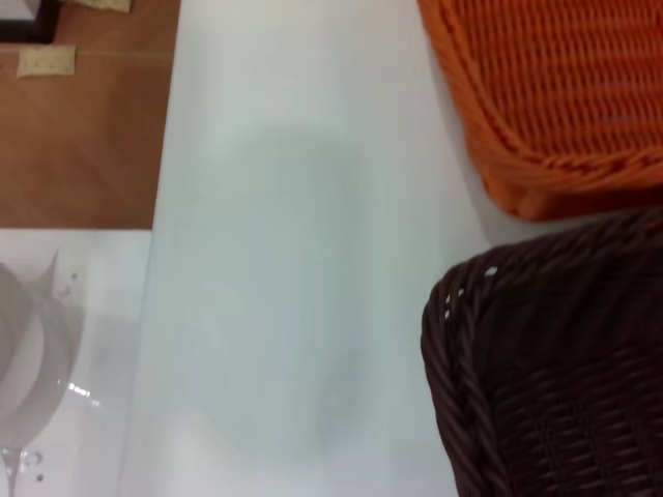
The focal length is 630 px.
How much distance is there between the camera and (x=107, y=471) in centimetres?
74.1

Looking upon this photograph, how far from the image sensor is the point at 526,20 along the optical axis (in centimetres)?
36.6

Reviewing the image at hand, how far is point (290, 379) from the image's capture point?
299 millimetres

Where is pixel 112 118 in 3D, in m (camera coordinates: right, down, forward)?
(-0.437, -0.255, 1.223)

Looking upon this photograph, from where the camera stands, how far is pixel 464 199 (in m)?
0.337

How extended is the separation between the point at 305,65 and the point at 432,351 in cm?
21.2

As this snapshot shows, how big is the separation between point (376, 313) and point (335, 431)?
0.060 metres

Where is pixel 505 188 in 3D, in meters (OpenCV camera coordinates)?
(0.079, -0.029, 0.296)

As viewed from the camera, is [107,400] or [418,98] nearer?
[418,98]

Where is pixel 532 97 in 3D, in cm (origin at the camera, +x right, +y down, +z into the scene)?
(10.6, -8.3, 34.5)

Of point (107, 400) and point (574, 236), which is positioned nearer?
point (574, 236)

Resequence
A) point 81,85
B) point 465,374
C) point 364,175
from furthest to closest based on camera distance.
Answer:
point 81,85
point 364,175
point 465,374

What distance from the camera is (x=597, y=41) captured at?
14.23 inches

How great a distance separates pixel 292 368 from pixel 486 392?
0.092 metres

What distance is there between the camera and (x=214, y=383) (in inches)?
11.70

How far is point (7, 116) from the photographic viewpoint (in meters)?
1.217

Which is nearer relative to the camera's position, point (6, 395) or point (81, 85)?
point (6, 395)

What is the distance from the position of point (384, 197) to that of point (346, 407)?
11.3cm

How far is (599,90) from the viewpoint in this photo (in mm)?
348

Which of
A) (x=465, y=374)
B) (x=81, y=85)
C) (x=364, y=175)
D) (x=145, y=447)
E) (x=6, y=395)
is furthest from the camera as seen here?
(x=81, y=85)

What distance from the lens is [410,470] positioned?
285mm

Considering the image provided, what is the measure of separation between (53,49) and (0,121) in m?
0.185

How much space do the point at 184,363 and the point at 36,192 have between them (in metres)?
1.012
